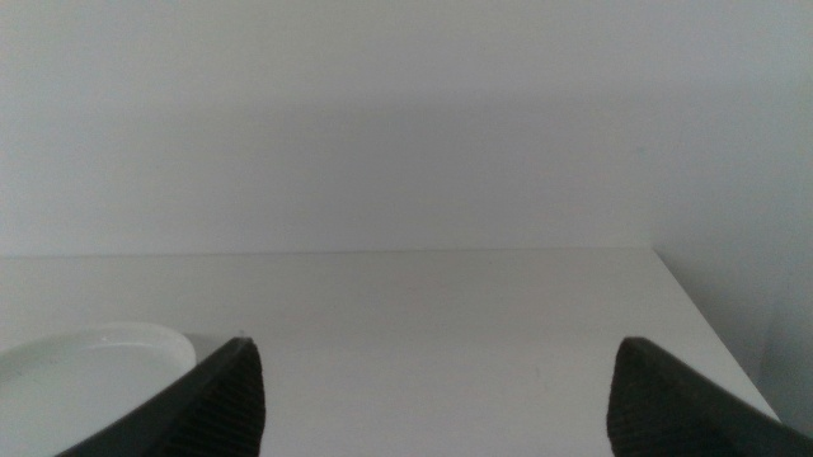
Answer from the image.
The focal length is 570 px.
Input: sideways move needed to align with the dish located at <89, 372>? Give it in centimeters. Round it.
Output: Left by 25 centimeters.
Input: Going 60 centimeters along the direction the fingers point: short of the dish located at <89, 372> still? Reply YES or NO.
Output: NO.
